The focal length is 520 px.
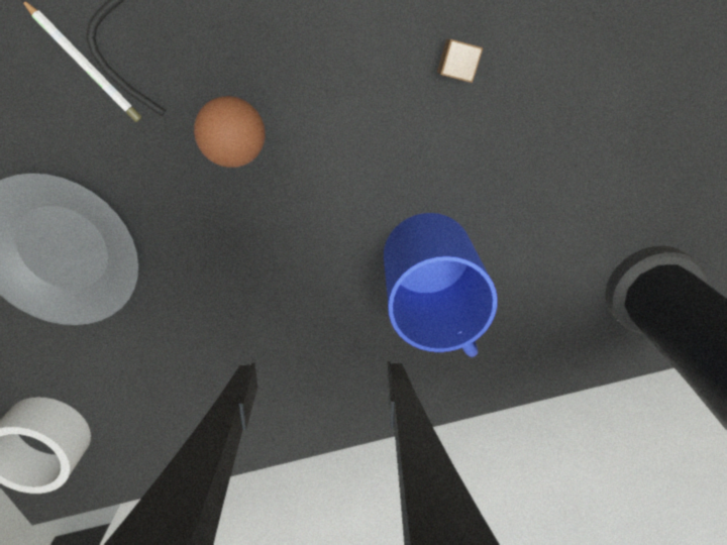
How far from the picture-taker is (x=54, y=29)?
0.415 metres

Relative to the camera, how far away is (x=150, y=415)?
0.588 metres

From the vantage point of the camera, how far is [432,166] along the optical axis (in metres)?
0.469

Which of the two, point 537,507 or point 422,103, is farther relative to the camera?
point 537,507

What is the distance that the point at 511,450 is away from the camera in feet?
2.292

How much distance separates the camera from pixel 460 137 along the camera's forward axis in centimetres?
45.9

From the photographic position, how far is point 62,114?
0.449 metres

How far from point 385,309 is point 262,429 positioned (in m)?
0.210

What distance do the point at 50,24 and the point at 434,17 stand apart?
1.009 ft

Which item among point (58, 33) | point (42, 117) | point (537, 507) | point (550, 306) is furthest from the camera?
point (537, 507)

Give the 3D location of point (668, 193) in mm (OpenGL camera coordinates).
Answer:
(283, 74, -481)

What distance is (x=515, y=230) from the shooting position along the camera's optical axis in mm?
496

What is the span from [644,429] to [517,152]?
428 millimetres

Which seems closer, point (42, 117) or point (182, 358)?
point (42, 117)

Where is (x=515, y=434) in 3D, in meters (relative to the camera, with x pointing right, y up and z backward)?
(0.211, -0.225, -0.721)

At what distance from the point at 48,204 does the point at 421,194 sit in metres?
0.344

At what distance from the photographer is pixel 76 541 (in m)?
1.861
